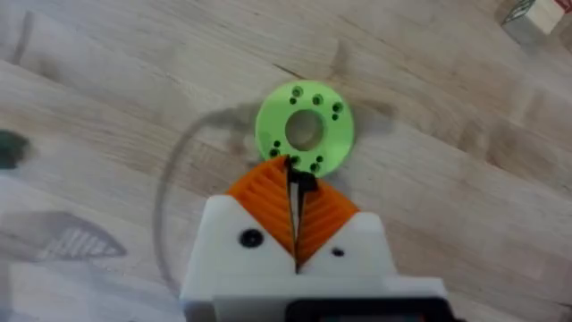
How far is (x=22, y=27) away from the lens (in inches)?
10.45

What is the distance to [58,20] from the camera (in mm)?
269

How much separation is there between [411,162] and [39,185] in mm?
335

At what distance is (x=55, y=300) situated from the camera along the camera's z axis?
0.29 meters

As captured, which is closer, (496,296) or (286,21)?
(286,21)

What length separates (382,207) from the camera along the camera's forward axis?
32.0 cm

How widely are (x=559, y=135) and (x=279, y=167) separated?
32.6 cm

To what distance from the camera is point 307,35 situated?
0.977 ft

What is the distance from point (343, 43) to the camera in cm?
30.3

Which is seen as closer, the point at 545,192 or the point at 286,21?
the point at 286,21

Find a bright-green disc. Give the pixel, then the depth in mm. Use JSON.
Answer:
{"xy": [304, 128], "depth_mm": 301}

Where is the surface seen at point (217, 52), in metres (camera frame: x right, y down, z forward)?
(-0.064, -0.091, 0.288)

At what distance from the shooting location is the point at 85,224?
0.28 m

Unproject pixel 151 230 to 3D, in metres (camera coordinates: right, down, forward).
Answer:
(-0.124, 0.066, 0.292)

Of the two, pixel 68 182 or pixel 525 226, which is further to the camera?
pixel 525 226

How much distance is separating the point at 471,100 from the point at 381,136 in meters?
0.10

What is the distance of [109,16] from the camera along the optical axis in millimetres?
274

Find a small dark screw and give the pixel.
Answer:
(304, 182)

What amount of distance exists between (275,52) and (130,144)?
5.96 inches
